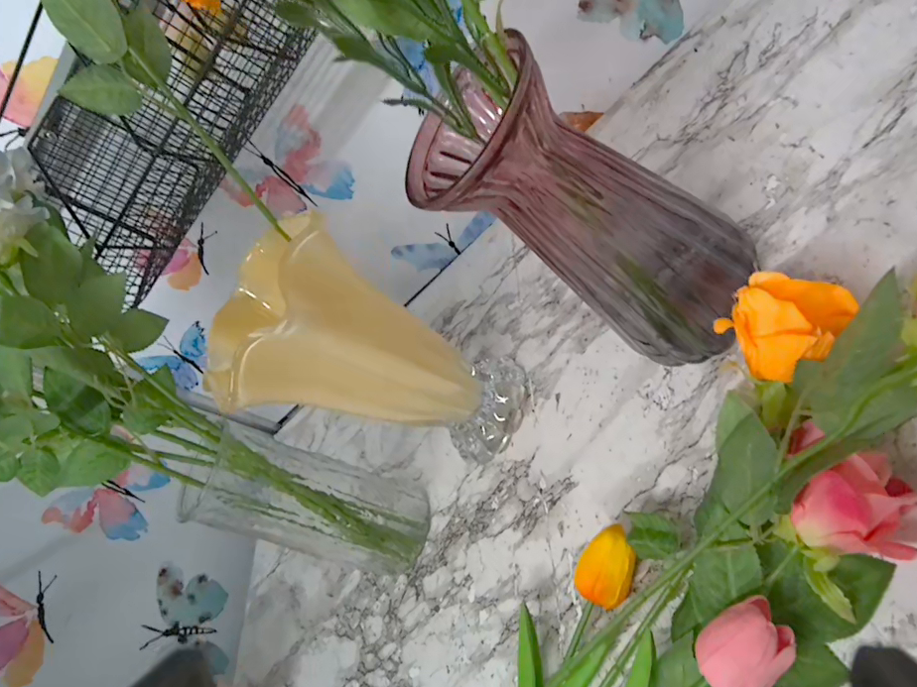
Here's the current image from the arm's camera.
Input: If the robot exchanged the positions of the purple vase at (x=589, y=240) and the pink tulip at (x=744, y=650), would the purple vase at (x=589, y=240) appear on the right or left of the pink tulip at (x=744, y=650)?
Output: right
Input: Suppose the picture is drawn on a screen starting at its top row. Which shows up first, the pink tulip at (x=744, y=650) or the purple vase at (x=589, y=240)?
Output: the purple vase
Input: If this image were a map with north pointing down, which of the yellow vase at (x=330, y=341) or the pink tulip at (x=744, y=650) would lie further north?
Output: the pink tulip
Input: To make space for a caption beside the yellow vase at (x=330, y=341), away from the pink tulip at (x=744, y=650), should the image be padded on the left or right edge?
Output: left
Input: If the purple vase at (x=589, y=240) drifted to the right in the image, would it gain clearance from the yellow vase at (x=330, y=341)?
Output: yes
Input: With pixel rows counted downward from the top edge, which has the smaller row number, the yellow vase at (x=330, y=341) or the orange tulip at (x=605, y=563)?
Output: the yellow vase
